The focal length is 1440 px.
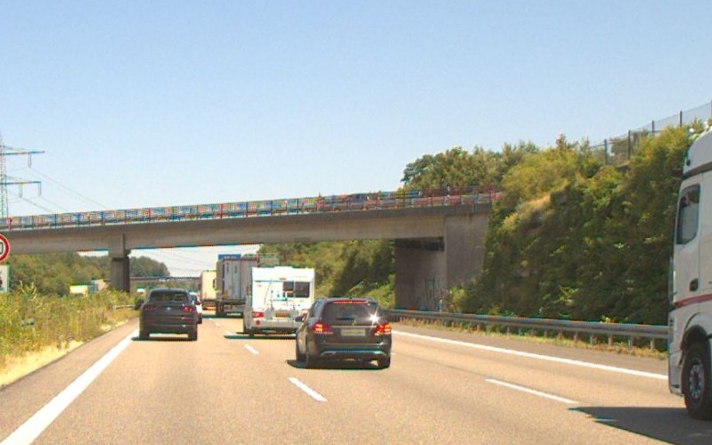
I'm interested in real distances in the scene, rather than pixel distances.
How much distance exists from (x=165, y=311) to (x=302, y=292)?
23.4 feet

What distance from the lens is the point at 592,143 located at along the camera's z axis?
64395 mm

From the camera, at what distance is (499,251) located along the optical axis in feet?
248

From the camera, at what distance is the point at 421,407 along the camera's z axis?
65.6 ft

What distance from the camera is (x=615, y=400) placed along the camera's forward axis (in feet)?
72.0

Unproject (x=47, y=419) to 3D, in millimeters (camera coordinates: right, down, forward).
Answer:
(-3753, 2282, 17203)

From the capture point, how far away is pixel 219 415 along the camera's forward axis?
18.3 metres

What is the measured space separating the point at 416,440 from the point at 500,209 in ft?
210

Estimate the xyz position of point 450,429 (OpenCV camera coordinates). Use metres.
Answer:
(1.09, 2.31, 16.96)

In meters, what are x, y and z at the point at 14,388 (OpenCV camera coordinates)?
(-5.51, 2.55, 22.76)

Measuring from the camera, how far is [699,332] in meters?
19.3

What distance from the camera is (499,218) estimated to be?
259 ft

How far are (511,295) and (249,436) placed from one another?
56221mm

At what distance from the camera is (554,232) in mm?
64890

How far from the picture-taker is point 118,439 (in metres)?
15.0
